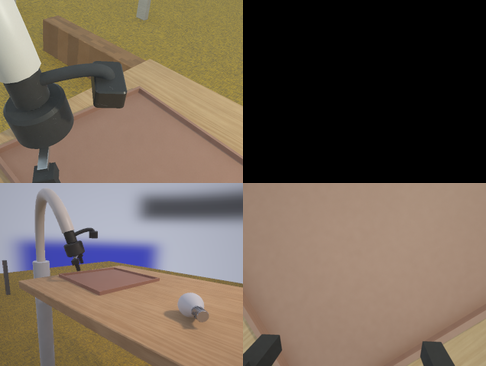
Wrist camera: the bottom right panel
Measure how far the surface at (x=438, y=246) and the tray at (x=362, y=268) are from each other.
[1] 3.5 centimetres
[2] 7.4 centimetres
[3] 1.7 centimetres

[2] 7.4 centimetres

Measure how far the surface at (x=268, y=255) and the surface at (x=296, y=186) are from each other.
[1] 4.3 centimetres
[2] 7.7 centimetres

[2] 7.7 centimetres

Measure how far the surface at (x=435, y=192) and the surface at (x=471, y=348) are from each other.
[1] 15.0 centimetres
[2] 10.4 centimetres
[3] 7.2 centimetres
[4] 5.0 centimetres

[1] 15.0 centimetres

Measure how far the surface at (x=361, y=260) and the surface at (x=469, y=301) are from each other.
[1] 20.0 centimetres
[2] 10.7 centimetres
[3] 5.8 centimetres

[2] 10.7 centimetres

What distance is the surface at (x=361, y=260) from the camera at?
[1] 16.5 centimetres
[2] 8.2 centimetres

[1] 16.5 centimetres

Could you estimate how far the tray at (x=362, y=268) is from the camera?
[1] 106.5 centimetres
[2] 16.5 centimetres
[3] 30.7 centimetres
[4] 57.2 centimetres

[2] 16.5 centimetres

